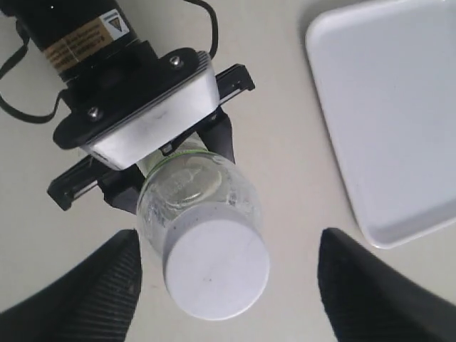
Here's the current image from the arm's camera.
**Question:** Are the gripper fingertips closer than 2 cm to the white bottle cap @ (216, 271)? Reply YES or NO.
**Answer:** YES

